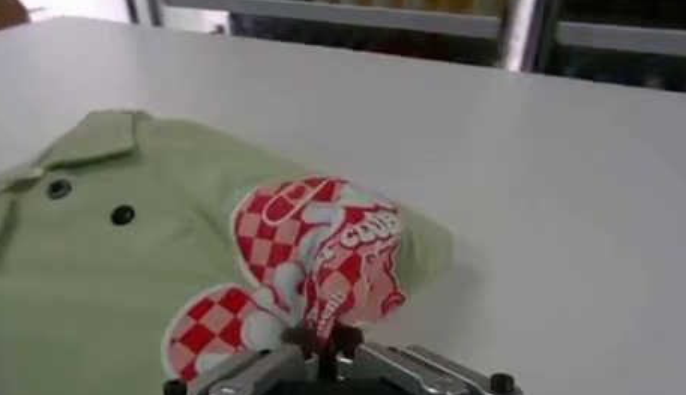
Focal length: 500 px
Operator: camera to point x=159, y=132 distance pls
[inches]
Robot: 15.3 in
Operator: How far off is point x=491, y=286 from point x=673, y=38, in inches?
Robot: 33.2 in
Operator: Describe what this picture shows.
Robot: A gripper is at a light green garment with black buttons and a red-and-white checkered print, lying on a white table.
Operator: The shirt at x=78, y=271 closer than point x=673, y=38?
Robot: yes
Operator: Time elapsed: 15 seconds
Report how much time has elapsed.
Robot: 15 seconds
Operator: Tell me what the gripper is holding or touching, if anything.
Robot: The gripper is pinching the printed part of a light green garment.
Operator: How far does the shirt at x=78, y=271 sit from point x=626, y=165, in inches?
Robot: 14.9 in
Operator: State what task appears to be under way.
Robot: The gripper seems to be handling a garment, perhaps to fold or straighten it.
